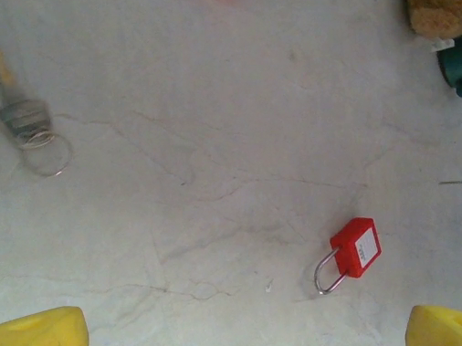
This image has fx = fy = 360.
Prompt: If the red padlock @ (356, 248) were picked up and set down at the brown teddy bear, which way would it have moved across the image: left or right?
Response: right

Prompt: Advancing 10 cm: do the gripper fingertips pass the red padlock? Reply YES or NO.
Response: NO

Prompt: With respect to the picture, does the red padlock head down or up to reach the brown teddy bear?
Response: up

